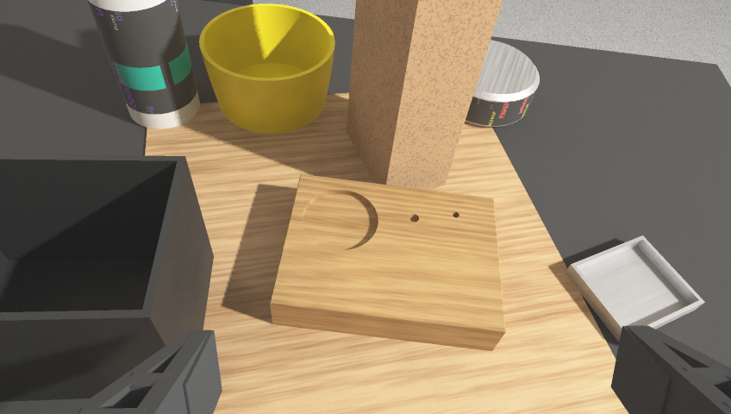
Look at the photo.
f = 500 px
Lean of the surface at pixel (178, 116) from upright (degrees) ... 0
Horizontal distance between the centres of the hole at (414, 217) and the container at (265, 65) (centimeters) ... 18.0
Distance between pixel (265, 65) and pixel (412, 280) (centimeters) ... 25.7
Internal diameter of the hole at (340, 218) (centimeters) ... 4.8
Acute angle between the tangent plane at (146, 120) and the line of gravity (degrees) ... 0
